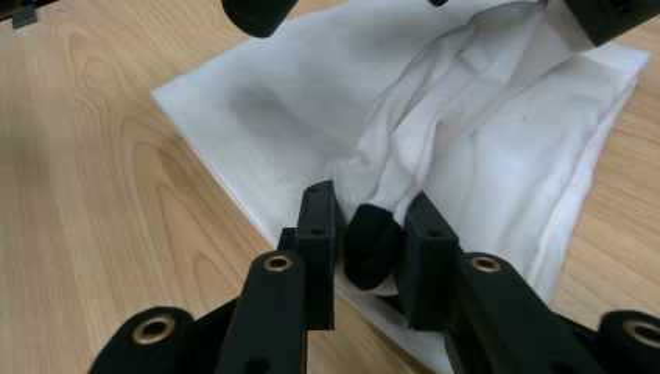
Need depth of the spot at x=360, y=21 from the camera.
~0.229 meters.
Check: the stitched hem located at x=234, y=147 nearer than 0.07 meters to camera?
No.
